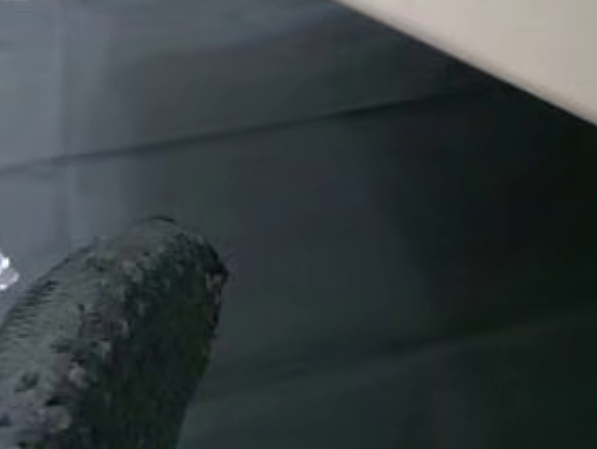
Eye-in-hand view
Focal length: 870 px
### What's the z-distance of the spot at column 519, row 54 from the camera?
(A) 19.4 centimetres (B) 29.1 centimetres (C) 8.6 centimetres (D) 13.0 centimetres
A

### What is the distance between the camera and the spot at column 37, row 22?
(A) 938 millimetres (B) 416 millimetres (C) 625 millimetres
C

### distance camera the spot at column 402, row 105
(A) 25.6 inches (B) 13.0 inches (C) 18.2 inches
C

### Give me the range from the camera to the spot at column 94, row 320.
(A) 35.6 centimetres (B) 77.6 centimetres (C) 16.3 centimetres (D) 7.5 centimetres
D

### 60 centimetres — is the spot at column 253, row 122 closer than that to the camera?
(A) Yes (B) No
A

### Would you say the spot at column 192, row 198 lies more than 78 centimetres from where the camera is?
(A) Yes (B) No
B

